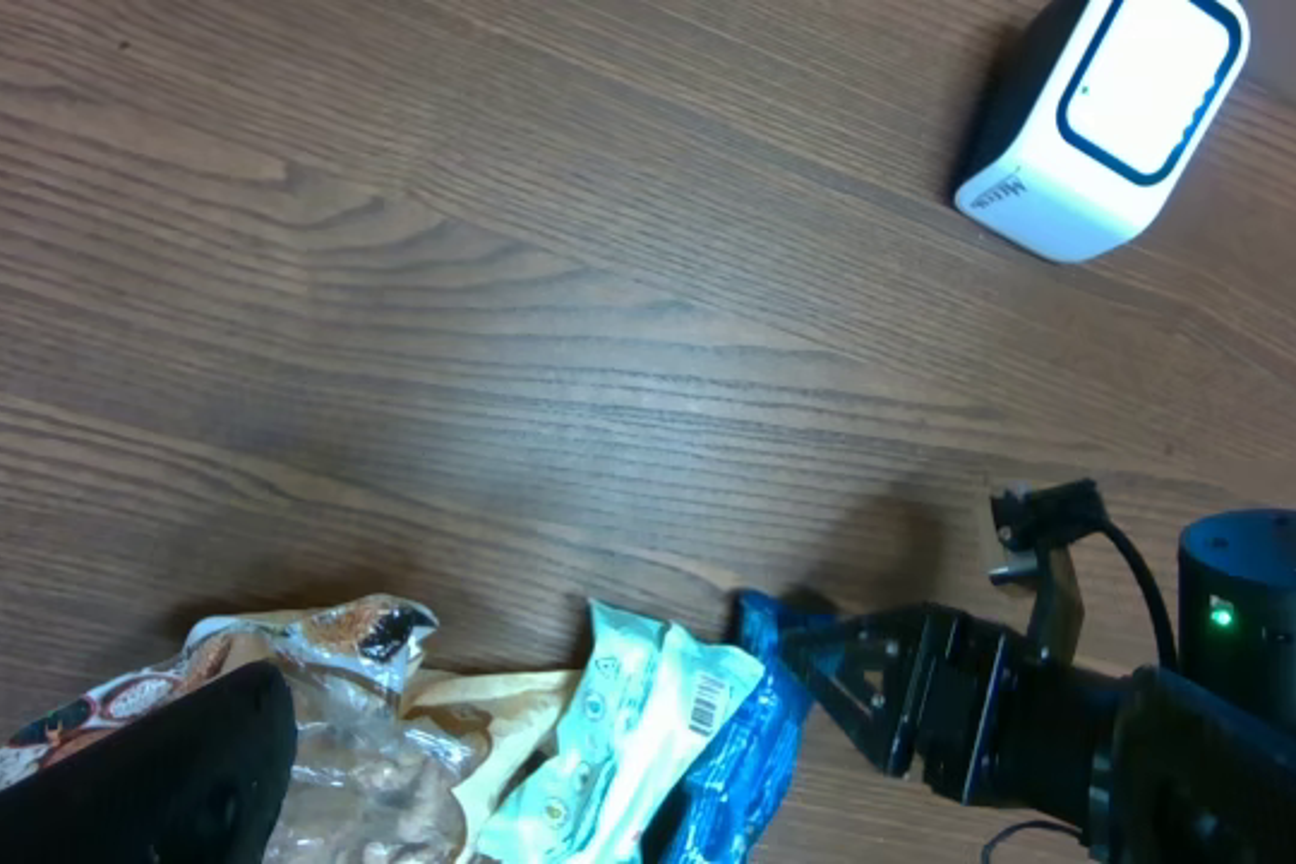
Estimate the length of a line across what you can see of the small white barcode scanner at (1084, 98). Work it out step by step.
Physical span ≈ 9.9 cm
Edge pixels: (1015, 60), (1190, 157)
Apparent span = sqrt((1190 - 1015)^2 + (157 - 60)^2) = 200 px
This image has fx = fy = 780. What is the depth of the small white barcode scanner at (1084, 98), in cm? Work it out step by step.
Distance from the camera = focal length * physical span / apparent span = 780 * 9.9 / 200 = 38.6 cm
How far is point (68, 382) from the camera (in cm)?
30.4
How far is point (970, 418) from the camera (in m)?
0.426
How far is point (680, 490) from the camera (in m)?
0.377
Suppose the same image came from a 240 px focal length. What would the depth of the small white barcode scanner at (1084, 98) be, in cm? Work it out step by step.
Distance from the camera = focal length * physical span / apparent span = 240 * 9.9 / 200 = 11.9 cm
